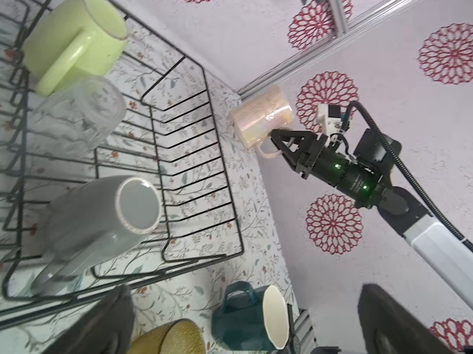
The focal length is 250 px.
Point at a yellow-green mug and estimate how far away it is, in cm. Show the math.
Location: (73, 46)
Endpoints: (24, 64), (123, 20)
Span in pixels = √((123 − 24)² + (64 − 20)²) = 108 px
Physical span ≈ 11.7 cm
Depth = focal length × physical span / span in pixels = 250 × 11.7 / 108 = 27.1 cm
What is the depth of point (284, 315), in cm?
43.6
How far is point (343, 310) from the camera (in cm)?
74.7
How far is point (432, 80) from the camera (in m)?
0.71
